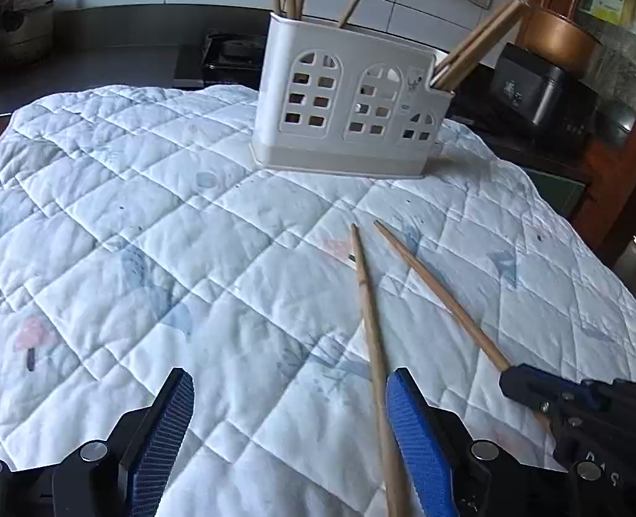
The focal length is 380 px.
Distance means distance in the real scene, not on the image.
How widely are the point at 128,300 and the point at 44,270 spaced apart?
0.226 ft

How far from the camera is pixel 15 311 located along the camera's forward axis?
171mm

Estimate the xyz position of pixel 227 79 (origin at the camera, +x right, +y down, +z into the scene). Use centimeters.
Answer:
(-16.1, -33.3, 63.8)

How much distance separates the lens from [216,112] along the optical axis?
44.1 cm

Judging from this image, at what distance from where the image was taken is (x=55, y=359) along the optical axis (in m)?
0.159

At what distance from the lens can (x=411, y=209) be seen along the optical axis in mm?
354

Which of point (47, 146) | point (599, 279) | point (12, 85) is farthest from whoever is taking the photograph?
point (12, 85)

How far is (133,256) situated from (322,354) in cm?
13.6

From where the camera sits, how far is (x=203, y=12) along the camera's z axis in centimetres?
82.9

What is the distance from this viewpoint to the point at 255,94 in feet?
1.684

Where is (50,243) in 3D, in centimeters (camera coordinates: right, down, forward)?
(-18.4, -1.2, 21.8)

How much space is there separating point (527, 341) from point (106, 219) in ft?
1.076

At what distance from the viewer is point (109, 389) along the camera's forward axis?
0.515 feet

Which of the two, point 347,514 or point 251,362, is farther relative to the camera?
point 251,362

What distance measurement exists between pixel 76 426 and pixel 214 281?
120mm

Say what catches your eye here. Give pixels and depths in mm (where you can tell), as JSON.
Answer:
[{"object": "dark appliance", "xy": [541, 91], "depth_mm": 812}, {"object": "quilted white cloth", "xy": [101, 261], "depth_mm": 217}, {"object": "white slotted utensil holder", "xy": [351, 109], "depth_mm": 332}, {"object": "held chopstick", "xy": [435, 288], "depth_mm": 268}, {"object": "wooden cabinet", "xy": [626, 2]}]

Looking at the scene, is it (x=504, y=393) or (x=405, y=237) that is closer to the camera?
(x=504, y=393)

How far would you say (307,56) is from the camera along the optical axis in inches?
11.40
